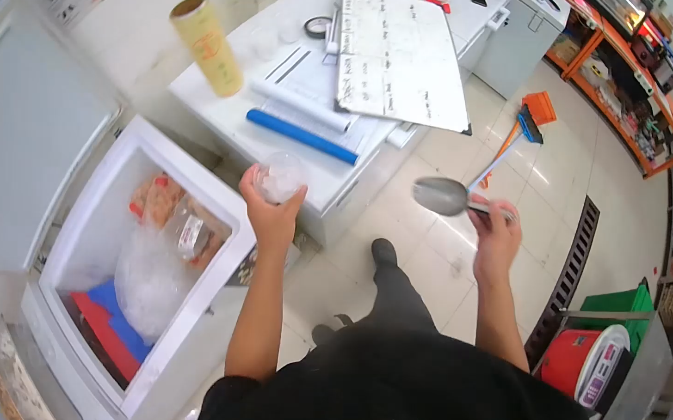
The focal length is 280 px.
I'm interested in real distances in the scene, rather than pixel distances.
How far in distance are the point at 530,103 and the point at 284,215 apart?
2.081 meters

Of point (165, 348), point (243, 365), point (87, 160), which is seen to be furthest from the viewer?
point (87, 160)

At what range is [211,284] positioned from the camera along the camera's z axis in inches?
26.37

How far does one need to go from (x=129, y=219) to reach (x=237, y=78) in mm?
732

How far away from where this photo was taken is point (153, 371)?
1.923 ft

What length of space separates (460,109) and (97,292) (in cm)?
156.0

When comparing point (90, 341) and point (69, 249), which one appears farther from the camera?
point (69, 249)

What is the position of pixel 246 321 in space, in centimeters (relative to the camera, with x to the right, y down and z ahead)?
(-14.0, 17.5, 40.2)

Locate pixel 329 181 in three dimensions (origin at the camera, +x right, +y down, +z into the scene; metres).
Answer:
(-0.015, -0.065, 0.649)

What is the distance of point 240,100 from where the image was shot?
0.706 meters

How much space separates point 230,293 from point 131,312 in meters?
0.584

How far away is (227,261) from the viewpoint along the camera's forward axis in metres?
0.682

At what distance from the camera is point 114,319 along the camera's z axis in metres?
0.878

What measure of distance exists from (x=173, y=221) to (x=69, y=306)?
61.4 centimetres

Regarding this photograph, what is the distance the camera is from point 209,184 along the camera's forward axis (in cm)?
74.1

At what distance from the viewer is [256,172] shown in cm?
46.3

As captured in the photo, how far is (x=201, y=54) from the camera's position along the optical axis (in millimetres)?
544

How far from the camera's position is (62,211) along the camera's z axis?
0.718m

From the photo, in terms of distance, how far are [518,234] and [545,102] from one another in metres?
1.912

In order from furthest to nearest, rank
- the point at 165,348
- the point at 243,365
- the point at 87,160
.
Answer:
the point at 87,160, the point at 165,348, the point at 243,365

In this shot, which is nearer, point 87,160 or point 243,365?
point 243,365

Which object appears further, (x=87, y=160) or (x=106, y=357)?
(x=87, y=160)

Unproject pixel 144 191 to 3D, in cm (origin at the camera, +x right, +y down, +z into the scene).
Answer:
(-74.7, -7.8, 92.4)
